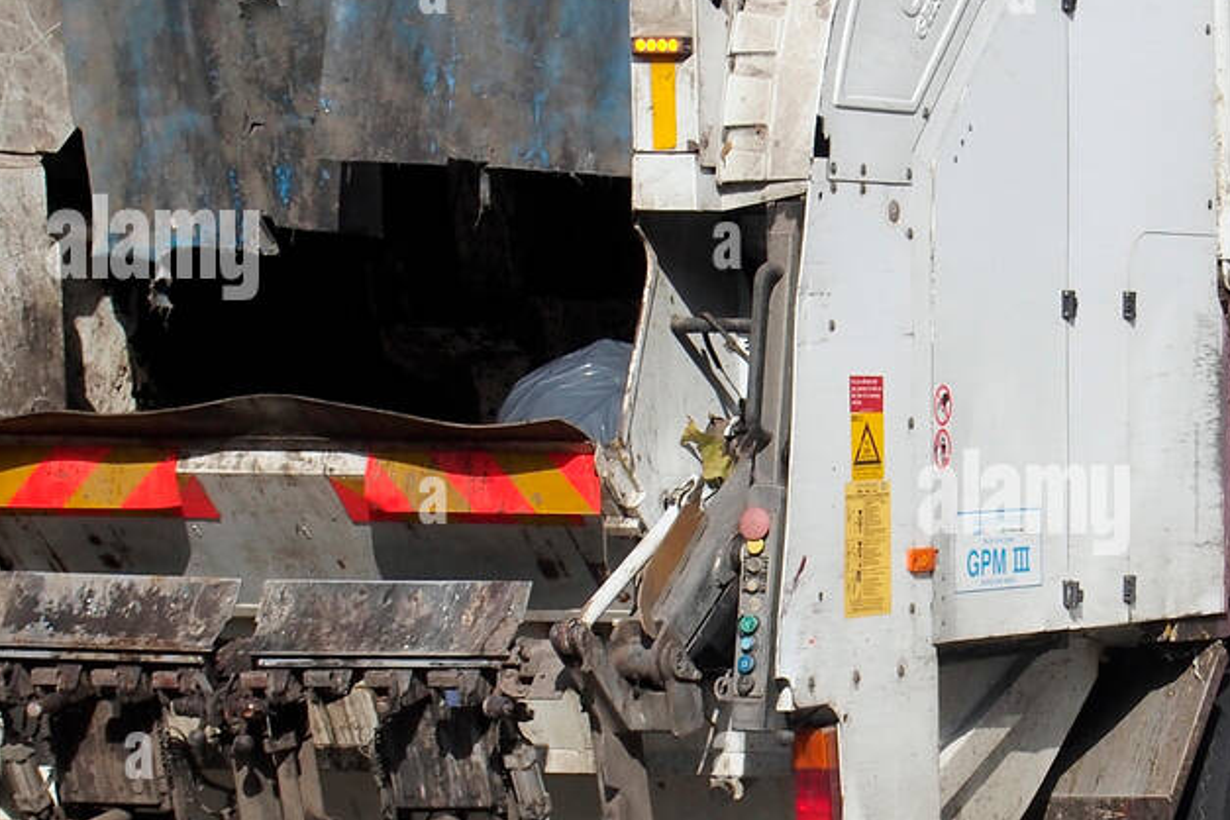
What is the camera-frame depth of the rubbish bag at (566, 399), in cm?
835.5
